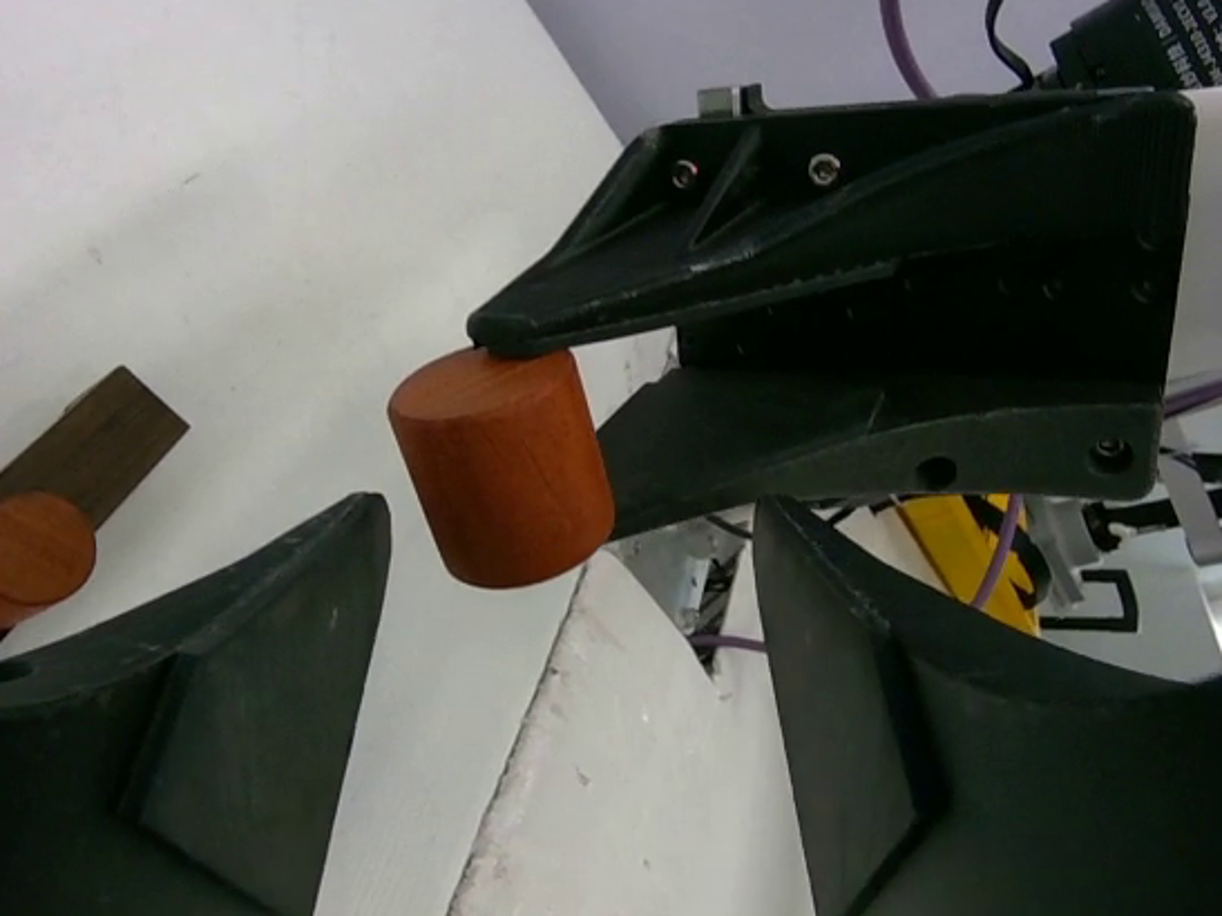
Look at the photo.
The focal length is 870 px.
[request] the cylinder broader than 10 millimeters
Answer yes or no.
[reply] yes
[request] the depth at the cylinder?
[reply] 135 millimeters
[request] What's the biggest dimension of the cylinder?
[reply] 43 millimeters
[request] Estimate depth: the plank.
[reply] 258 millimeters
